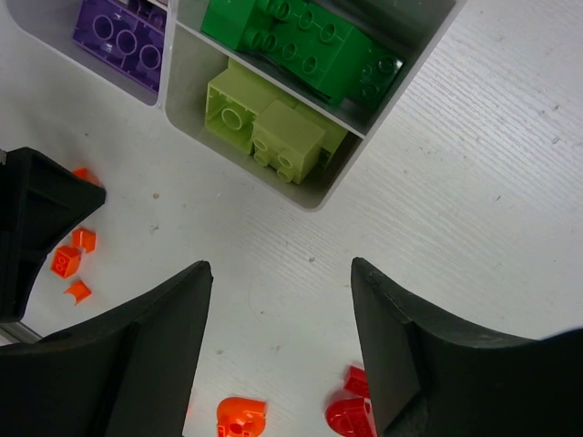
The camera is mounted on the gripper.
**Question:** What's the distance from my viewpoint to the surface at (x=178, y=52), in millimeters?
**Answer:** 159 mm.

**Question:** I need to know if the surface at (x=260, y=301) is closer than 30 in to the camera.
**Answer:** Yes.

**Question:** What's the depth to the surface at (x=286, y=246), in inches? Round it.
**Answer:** 11 in.

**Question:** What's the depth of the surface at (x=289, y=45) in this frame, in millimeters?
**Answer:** 175 mm.

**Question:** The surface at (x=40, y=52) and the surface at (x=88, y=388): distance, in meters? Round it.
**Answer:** 0.29 m.

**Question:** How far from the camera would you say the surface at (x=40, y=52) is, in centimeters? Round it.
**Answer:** 26 cm.

